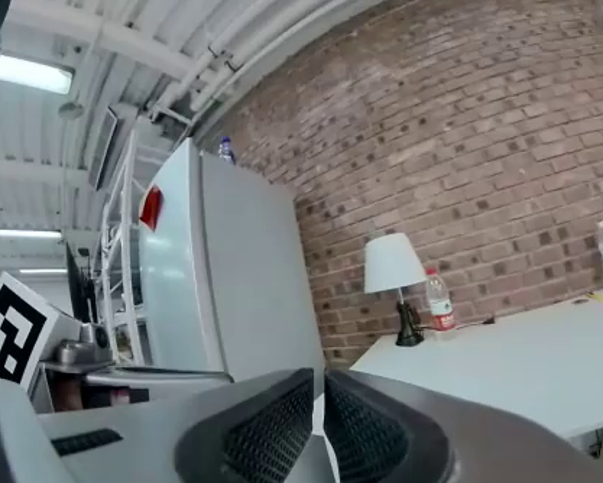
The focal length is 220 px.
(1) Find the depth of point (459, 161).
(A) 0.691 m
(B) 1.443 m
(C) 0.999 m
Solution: (A) 0.691 m
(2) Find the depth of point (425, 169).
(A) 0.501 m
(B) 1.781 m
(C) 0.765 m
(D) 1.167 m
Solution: (C) 0.765 m
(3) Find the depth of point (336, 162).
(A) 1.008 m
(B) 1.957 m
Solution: (A) 1.008 m
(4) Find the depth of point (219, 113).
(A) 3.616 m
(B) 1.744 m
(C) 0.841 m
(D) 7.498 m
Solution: (B) 1.744 m
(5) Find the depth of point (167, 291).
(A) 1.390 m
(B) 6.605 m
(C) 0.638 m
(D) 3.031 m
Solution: (C) 0.638 m
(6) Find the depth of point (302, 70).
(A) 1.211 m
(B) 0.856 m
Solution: (A) 1.211 m
